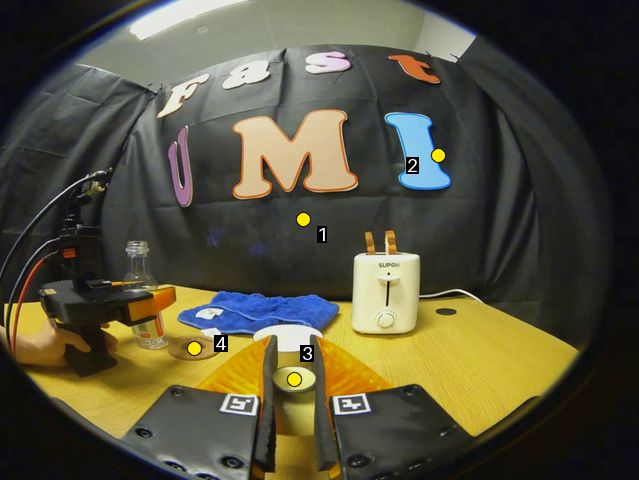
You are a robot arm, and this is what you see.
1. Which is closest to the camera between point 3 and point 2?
point 3
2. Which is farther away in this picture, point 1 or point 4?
point 1
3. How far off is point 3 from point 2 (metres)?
0.703
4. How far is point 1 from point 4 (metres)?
0.476
